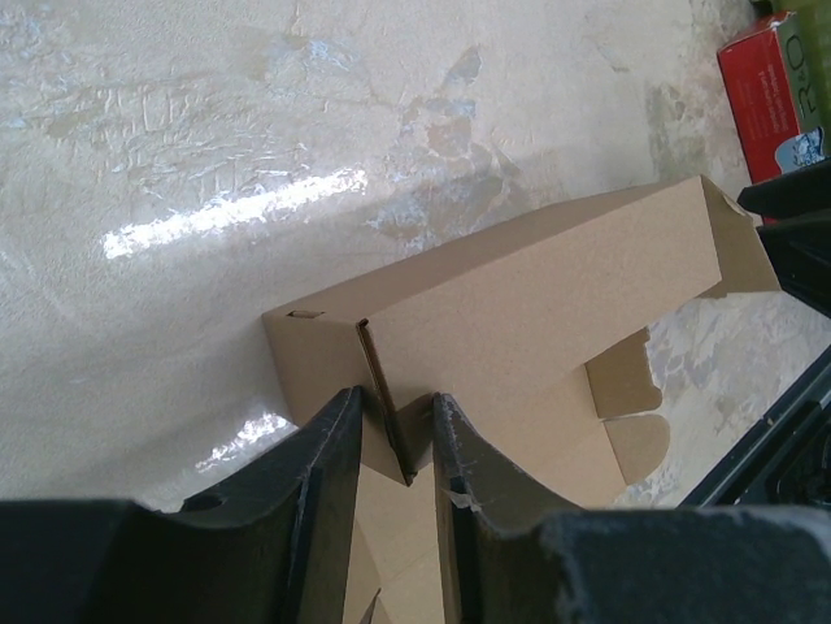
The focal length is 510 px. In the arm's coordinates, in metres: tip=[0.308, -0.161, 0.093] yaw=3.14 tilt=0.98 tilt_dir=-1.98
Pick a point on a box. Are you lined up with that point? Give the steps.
Box: pixel (771, 87)
Where the gripper would land, going straight down: (395, 399)
Gap right in the picture: about 0.352 m
Gap up in the picture: about 0.204 m
Picture right, in the arm's axes = (cos(yaw), sin(yaw)) = (cos(3.14), sin(3.14)) = (-1.000, 0.002)
Picture up, in the arm's axes = (-sin(yaw), cos(yaw)) = (-0.002, -1.000)
Move = gap right * picture right + gap up * picture up = 0.352 * (-1.000, 0.002) + 0.204 * (-0.002, -1.000) = (-0.352, -0.203) m
Goal = tip + move = (0.308, -0.161) + (-0.352, -0.203) = (-0.044, -0.364) m
Distance to move = sqrt((-0.352)^2 + (-0.203)^2) = 0.406 m
Lined up (within 0.02 m)? 0.406 >= 0.02, so no
